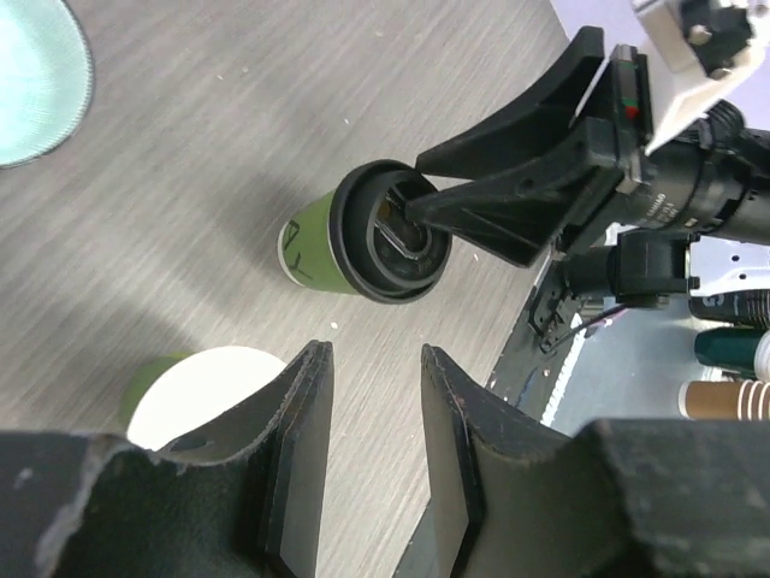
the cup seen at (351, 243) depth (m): 0.268
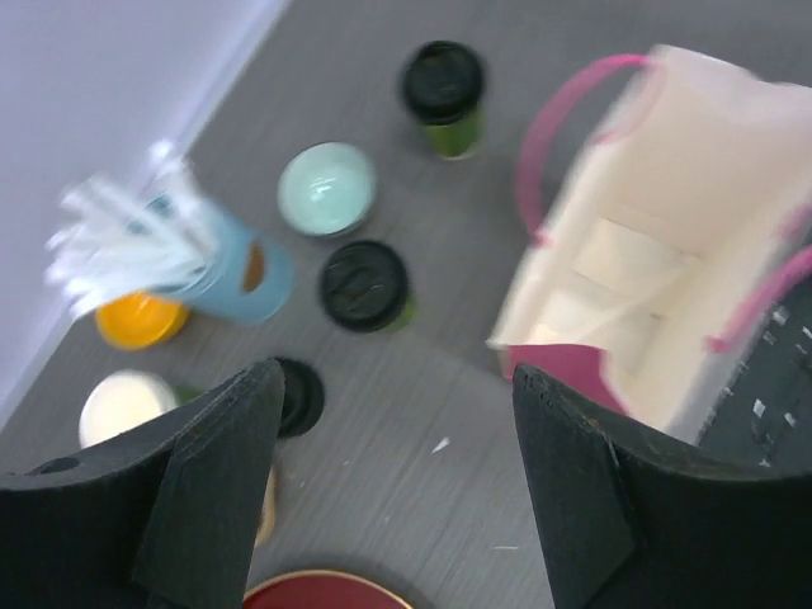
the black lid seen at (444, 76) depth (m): 0.485
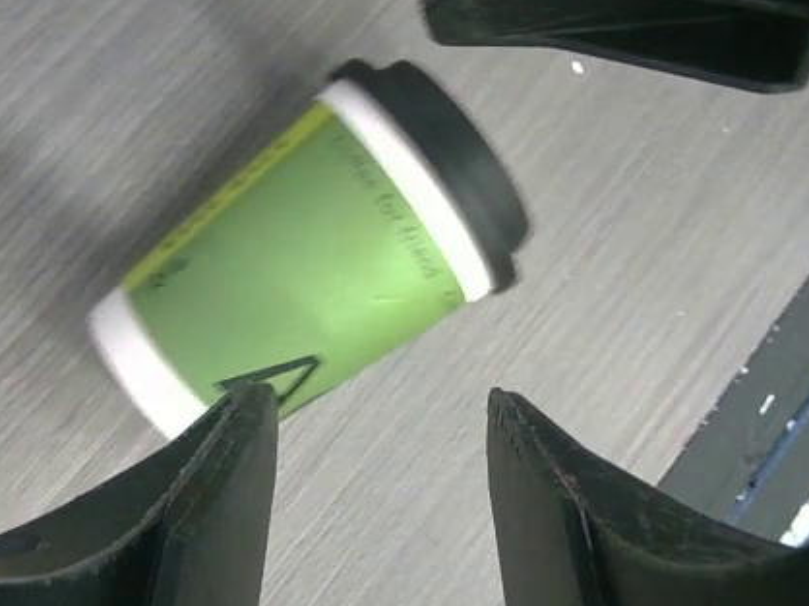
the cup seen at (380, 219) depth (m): 0.201
